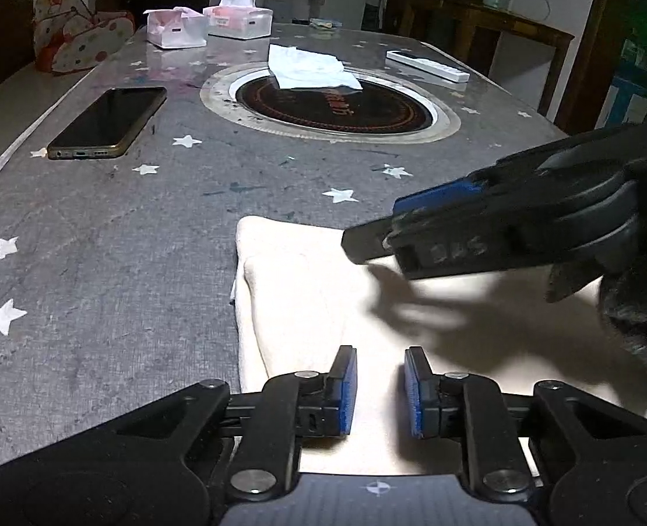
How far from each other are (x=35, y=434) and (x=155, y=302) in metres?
0.09

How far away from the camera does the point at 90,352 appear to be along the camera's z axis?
0.17 m

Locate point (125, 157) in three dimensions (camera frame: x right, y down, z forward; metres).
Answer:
(-0.163, -0.083, 0.320)

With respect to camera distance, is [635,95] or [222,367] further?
[635,95]

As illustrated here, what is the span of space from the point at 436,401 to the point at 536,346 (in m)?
0.11

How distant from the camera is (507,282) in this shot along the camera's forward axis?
22.0 cm

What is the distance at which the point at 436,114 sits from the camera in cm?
49.1

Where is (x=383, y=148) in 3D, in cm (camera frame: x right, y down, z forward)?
(5.3, -10.3, 38.1)

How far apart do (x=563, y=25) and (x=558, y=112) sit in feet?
1.83

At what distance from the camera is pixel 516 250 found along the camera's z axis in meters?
0.13

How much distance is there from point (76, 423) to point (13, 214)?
18.1cm

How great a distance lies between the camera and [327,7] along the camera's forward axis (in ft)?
12.78

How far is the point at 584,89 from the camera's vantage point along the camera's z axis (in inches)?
80.80

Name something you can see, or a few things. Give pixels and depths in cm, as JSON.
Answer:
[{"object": "grey star-patterned table", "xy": [116, 249], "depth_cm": 23.0}, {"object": "phone", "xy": [109, 122], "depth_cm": 35.2}, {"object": "white tissue", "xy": [308, 65], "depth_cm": 57.9}, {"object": "white remote", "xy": [427, 65], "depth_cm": 67.4}, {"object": "round hotplate inset", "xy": [330, 109], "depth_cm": 46.4}, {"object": "cream folded garment", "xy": [308, 309], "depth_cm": 18.8}]

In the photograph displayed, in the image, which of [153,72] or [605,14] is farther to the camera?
[605,14]

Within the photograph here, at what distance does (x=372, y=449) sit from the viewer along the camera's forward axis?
14.1cm

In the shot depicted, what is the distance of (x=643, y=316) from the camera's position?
0.12 metres

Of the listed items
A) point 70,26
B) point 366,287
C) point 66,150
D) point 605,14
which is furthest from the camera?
point 70,26
